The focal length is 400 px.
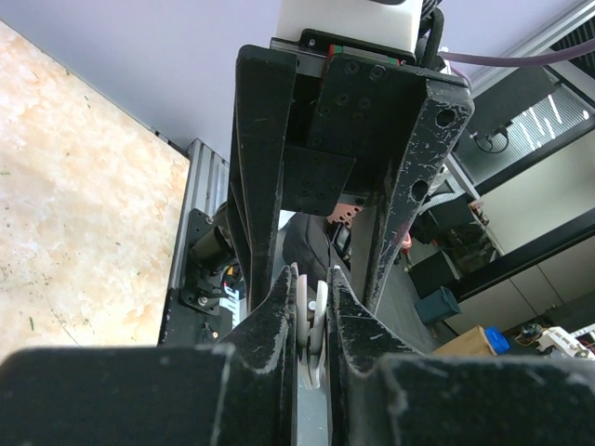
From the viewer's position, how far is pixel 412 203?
178mm

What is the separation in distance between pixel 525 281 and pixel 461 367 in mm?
4493

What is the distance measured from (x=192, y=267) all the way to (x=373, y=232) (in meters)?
0.490

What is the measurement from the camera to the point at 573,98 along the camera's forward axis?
4.042 m

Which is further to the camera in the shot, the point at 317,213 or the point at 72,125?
the point at 72,125

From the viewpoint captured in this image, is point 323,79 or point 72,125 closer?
point 323,79

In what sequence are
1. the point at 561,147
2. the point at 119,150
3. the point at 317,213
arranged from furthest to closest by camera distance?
the point at 561,147
the point at 119,150
the point at 317,213

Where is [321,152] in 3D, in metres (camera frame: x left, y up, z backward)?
(-0.012, 0.034, -0.194)

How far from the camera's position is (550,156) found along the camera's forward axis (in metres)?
3.968

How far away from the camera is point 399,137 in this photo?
178mm

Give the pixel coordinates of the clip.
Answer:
[314,316]

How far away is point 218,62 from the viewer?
76.0 centimetres

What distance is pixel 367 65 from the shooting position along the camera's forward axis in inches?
6.17

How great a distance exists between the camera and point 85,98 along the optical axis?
662 millimetres

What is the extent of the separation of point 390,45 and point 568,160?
15.170 feet

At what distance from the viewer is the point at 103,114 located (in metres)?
0.677

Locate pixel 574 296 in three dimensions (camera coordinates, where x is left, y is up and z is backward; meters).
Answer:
(-2.714, -0.726, -3.798)

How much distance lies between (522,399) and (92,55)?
33.54 inches
